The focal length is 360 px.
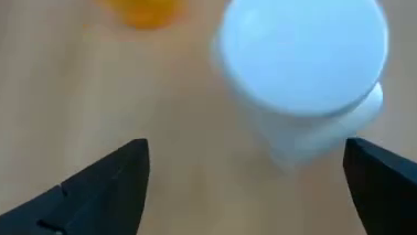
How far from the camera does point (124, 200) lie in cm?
8.5

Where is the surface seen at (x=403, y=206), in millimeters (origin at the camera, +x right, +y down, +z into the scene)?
(44, 20, 80)

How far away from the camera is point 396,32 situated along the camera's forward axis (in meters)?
0.160

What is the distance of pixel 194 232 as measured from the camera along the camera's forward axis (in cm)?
15.6

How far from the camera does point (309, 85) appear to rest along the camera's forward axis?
86 millimetres

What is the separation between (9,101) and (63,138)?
0.119 feet

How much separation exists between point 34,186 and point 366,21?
0.513 feet

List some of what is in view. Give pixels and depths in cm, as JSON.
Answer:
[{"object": "white cap", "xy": [306, 44], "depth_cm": 8.8}]

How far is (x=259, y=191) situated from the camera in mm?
155

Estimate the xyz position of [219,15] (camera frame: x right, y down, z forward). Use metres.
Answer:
(0.006, -0.050, 0.175)

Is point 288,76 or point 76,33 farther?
point 76,33

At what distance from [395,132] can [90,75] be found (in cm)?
14.3

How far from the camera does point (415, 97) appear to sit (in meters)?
0.153

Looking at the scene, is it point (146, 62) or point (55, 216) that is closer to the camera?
point (55, 216)

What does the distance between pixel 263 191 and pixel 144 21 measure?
0.096 metres

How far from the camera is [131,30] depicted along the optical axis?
0.180 metres

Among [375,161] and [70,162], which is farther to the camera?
[70,162]

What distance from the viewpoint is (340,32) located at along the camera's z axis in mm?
87
